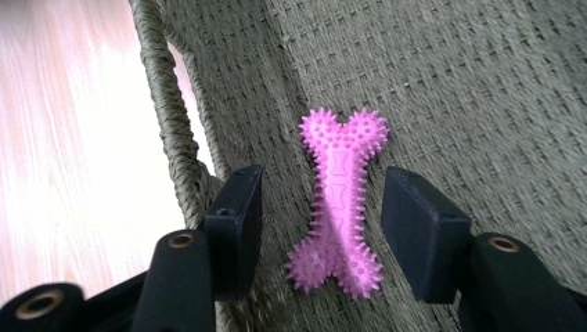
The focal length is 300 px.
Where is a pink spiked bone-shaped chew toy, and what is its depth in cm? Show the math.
Pixel: (332, 252)
Endpoints: (334, 276), (339, 123)
Size in the image = √((339 − 334)² + (276 − 123)²) = 153 px
Actual size ≈ 9.3 cm
Depth = focal length × actual size ÷ size in the image = 300 × 9.3 ÷ 153 = 18.2 cm
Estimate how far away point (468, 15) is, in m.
0.22
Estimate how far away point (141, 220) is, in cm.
24.0
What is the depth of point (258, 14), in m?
0.25
